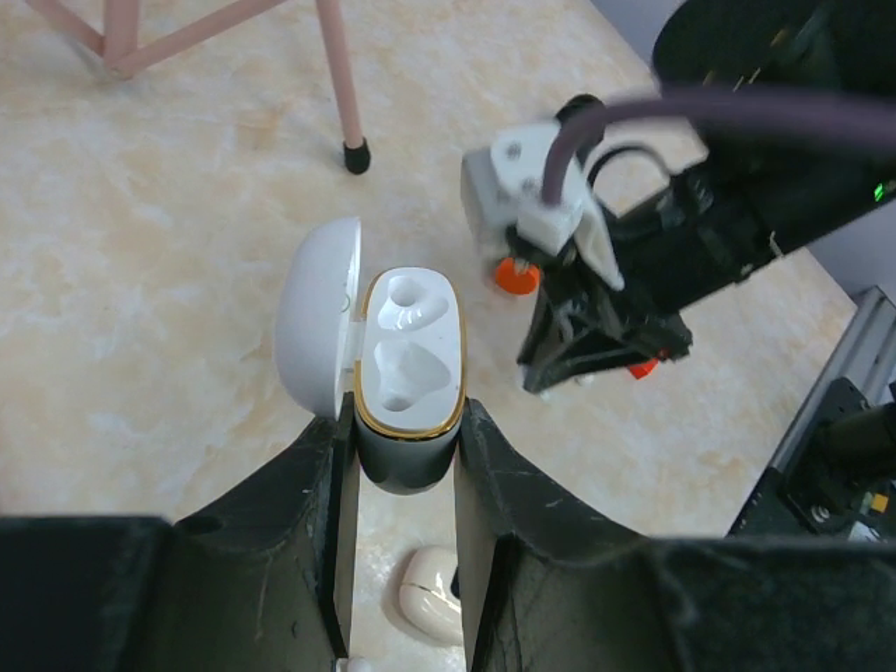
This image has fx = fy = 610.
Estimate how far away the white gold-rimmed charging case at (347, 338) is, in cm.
12.0
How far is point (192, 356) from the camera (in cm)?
34.7
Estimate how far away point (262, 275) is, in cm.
38.9
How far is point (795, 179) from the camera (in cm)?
24.4
